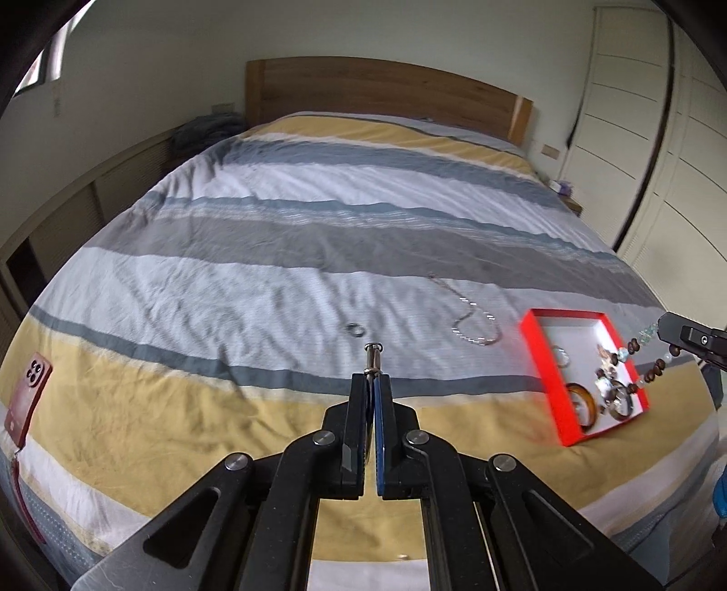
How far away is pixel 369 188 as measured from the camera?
0.686 metres

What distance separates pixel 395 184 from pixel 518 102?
1480 millimetres

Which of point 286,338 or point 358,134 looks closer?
point 286,338

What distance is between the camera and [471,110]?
137.8 centimetres

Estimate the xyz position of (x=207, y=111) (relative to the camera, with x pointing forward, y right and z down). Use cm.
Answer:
(131.5, -110.4, -134.9)

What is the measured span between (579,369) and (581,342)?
0.066 meters

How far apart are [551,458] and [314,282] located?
0.389m

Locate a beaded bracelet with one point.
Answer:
(635, 363)

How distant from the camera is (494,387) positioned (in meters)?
0.302

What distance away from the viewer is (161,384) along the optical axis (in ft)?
0.786

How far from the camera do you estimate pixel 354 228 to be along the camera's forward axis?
0.526m

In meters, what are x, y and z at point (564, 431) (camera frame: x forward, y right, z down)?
(0.255, 0.237, 0.149)

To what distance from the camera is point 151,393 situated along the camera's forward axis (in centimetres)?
22.9

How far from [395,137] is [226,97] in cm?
121.9

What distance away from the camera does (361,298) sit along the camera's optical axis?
15.15 inches

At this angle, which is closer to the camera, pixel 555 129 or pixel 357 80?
pixel 357 80

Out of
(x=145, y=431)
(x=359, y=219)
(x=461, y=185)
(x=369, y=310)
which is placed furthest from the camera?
(x=461, y=185)

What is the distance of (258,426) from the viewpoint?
24.1 cm
